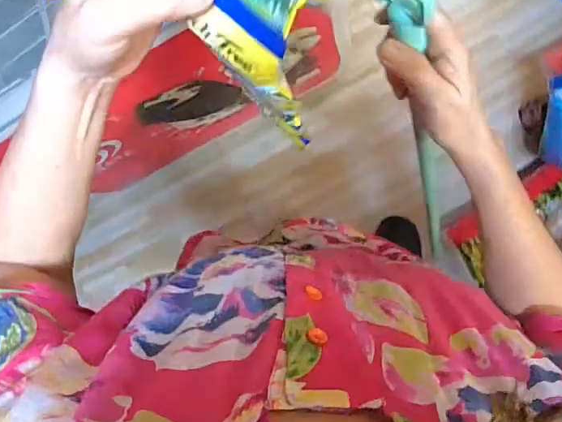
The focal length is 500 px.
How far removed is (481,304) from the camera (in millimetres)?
320

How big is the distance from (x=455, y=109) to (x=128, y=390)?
263 millimetres

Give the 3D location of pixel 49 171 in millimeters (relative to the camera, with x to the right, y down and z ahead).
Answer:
(-143, -20, 285)

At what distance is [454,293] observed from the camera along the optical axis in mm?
331

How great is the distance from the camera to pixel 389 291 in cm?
33.2

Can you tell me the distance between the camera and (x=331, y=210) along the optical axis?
1.513m

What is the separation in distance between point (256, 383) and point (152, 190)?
116.9 cm

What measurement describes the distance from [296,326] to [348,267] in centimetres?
8.9

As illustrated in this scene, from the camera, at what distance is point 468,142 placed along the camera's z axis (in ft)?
1.092

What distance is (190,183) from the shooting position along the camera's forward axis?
1370 mm

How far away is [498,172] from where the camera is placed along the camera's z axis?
34.6 centimetres

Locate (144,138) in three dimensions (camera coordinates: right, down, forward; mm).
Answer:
(-276, -143, 978)

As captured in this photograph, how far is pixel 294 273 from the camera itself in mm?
337

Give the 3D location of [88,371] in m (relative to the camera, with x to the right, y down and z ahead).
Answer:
(-0.098, 0.089, 0.240)

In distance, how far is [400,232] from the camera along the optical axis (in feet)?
4.117

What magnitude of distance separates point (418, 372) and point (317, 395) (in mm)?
60
